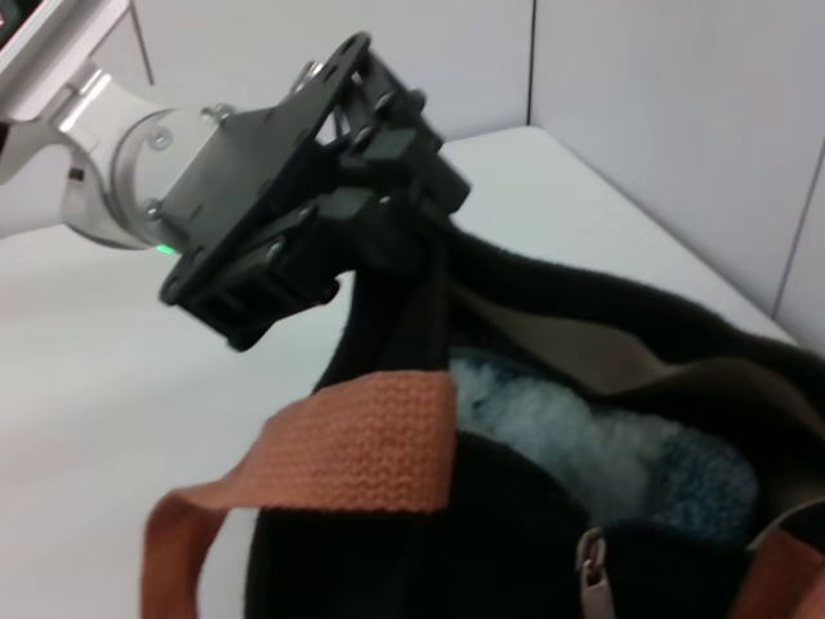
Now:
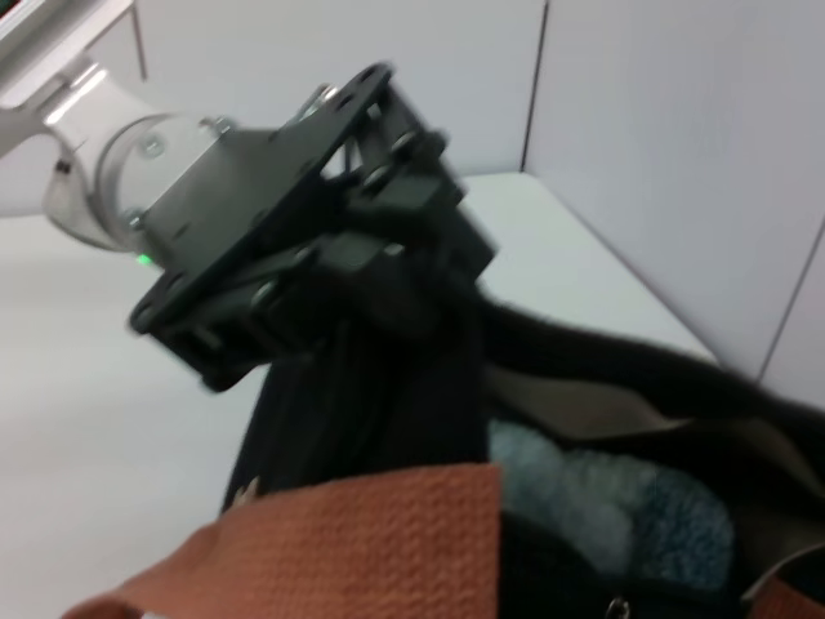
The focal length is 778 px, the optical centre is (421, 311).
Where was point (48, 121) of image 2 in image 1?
[62, 129]
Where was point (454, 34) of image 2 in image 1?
out of view
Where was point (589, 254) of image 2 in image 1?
[602, 200]
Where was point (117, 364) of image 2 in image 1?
[155, 354]
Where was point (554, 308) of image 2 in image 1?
[572, 258]
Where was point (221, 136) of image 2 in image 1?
[221, 122]
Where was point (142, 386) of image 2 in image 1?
[181, 373]
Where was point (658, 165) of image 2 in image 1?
[661, 104]
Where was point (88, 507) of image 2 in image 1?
[144, 490]
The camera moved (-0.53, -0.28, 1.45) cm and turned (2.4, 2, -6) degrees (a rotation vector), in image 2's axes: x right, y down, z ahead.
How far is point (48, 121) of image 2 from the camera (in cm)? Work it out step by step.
Same point in image 1: (62, 129)
Lens distortion: small
With the camera's turn undone = (62, 129) rotated by (-2.4, -2, 6) degrees = (52, 122)
Parallax in x = 52 - 48 = 4 px, too small to triangulate
Estimated depth ≈ 26.6 cm
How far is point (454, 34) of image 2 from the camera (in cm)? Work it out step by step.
Same point in image 1: out of view, so can't triangulate
Estimated depth ≈ 79.7 cm
